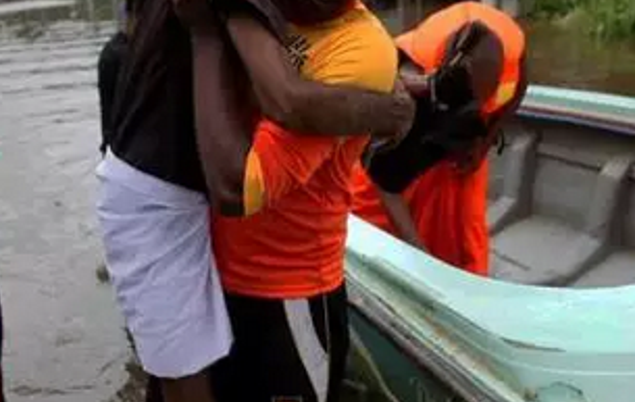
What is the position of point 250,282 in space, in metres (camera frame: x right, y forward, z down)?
(-0.13, 1.68, 0.16)

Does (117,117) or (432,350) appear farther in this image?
(432,350)

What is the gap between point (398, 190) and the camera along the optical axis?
9.28ft

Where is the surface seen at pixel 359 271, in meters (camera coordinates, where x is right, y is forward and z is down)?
(0.12, 2.62, 0.21)

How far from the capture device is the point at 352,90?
142 centimetres

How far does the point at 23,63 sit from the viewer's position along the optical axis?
1614 centimetres

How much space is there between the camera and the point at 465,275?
7.53 feet

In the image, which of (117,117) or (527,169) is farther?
(527,169)

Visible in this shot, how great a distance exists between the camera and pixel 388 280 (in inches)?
96.3

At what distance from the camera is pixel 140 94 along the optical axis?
1583 millimetres

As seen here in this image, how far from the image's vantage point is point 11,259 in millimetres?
5391

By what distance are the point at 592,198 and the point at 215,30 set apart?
3.11 metres

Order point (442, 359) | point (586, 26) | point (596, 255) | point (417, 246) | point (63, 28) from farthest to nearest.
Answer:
point (63, 28)
point (586, 26)
point (596, 255)
point (417, 246)
point (442, 359)

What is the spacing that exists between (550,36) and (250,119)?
13.8 meters

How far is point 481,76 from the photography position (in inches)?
100

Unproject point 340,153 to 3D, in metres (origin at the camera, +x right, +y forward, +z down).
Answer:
(0.04, 1.58, -0.09)

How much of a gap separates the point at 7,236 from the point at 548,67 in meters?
8.40

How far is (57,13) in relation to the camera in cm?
3156

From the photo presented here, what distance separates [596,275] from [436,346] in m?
1.96

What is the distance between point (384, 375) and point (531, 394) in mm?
1075

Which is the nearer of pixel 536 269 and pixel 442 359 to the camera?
pixel 442 359

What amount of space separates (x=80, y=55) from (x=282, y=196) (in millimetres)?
16315

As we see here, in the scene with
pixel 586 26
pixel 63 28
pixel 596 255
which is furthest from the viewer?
pixel 63 28
